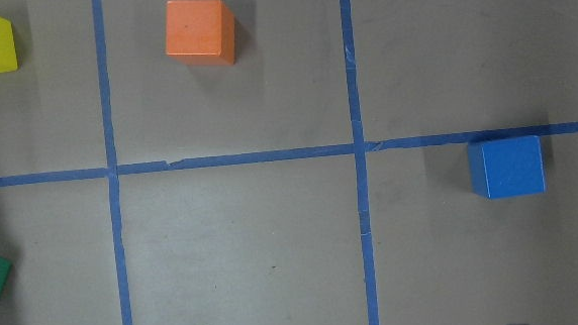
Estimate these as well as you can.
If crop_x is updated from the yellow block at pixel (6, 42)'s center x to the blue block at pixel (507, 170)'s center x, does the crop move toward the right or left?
right

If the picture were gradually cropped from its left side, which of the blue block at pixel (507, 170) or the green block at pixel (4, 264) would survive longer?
the blue block

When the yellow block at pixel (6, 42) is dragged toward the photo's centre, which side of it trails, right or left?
left

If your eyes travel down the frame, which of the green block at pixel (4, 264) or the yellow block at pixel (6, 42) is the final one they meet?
the green block

